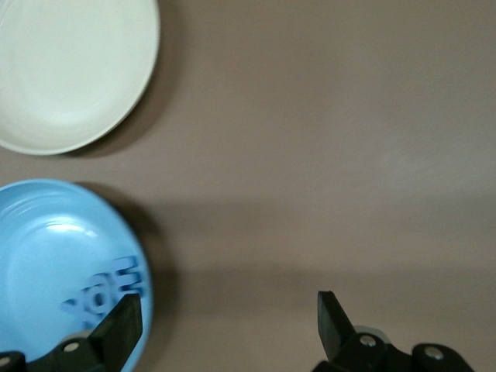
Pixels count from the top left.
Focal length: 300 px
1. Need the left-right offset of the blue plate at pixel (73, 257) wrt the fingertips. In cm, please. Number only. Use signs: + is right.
-15.2
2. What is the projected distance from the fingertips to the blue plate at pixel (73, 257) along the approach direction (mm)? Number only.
112
